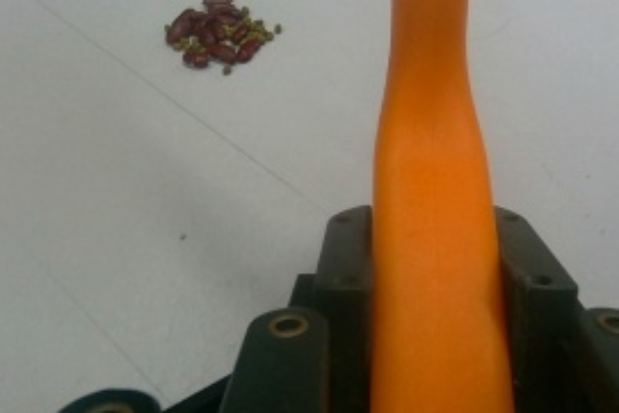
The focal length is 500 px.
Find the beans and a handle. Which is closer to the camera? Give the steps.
Beans: pixel (218, 33), depth ≈ 27.2 cm
Handle: pixel (432, 229), depth ≈ 9.1 cm
Comparison: 9.1 < 27.2
Closer: handle
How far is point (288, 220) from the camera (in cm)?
21.1
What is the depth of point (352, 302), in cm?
7.9
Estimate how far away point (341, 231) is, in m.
0.098
